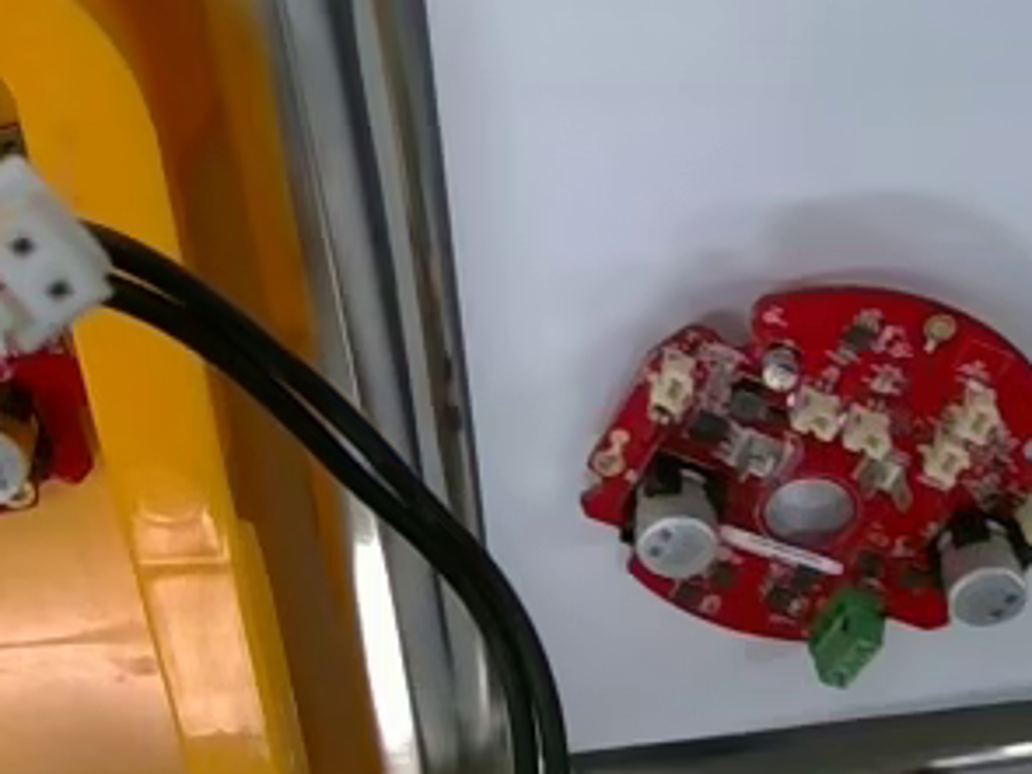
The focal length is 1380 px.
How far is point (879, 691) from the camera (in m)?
0.31
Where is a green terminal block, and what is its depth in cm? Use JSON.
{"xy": [848, 635], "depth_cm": 28.2}
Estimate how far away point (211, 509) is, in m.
0.20
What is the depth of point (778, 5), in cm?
23.9
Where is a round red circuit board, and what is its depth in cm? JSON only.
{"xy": [813, 457], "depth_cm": 26.9}
